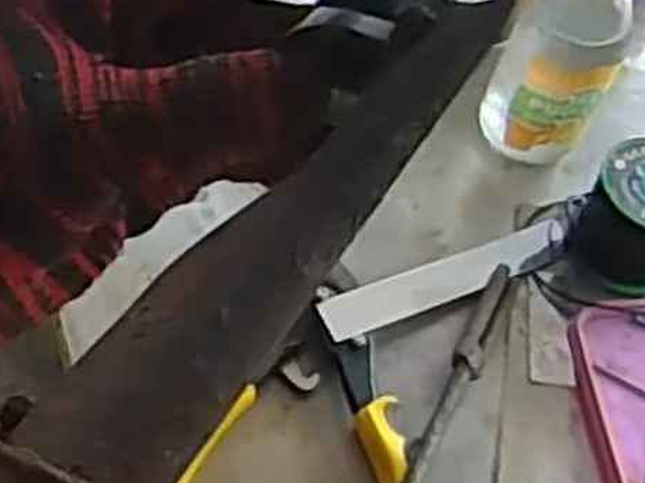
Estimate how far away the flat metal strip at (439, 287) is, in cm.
64.8
